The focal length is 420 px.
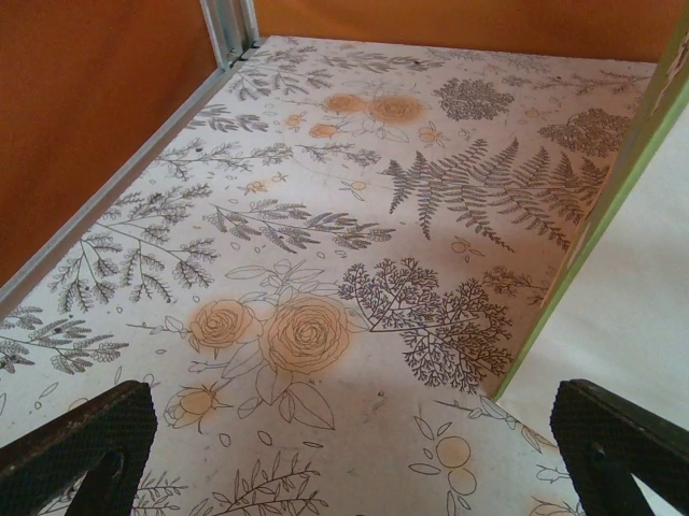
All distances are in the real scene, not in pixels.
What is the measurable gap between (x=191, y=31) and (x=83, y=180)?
0.19 meters

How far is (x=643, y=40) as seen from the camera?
36.2 centimetres

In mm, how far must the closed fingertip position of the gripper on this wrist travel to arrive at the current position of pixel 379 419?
75

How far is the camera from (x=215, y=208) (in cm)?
24.9

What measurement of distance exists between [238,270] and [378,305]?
0.07 metres

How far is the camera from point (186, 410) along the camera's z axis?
0.557 feet

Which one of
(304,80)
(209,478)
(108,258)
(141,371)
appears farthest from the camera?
(304,80)

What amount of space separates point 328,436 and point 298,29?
423 millimetres

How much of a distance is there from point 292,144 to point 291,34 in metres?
0.23

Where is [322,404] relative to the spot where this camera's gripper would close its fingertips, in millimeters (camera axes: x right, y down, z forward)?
(-11, 26, 73)

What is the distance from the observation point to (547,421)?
14.8 cm

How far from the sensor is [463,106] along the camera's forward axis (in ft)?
1.01

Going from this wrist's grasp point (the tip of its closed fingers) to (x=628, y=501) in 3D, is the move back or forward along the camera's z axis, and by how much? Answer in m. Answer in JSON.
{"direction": "back", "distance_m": 0.018}

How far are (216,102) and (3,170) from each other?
149 millimetres

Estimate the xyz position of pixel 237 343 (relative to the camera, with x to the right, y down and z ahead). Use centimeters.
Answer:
(-4.8, 3.9, 18.9)

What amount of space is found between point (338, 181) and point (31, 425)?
0.19 meters

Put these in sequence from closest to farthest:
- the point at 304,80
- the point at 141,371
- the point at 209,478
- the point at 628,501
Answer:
the point at 628,501, the point at 209,478, the point at 141,371, the point at 304,80

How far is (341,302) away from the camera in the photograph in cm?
20.0

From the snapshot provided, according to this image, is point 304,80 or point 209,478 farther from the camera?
point 304,80

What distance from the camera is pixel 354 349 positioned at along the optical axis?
18.4cm

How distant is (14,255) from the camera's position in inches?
10.83

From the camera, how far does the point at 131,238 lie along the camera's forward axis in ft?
0.78

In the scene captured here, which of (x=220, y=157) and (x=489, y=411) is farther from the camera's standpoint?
(x=220, y=157)

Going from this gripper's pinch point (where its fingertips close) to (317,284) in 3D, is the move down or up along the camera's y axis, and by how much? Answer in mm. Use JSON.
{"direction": "up", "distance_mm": 19}

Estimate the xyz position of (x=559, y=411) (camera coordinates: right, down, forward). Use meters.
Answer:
(0.048, 0.035, 0.093)

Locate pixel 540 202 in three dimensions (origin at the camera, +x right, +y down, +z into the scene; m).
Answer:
(0.111, -0.031, 0.237)
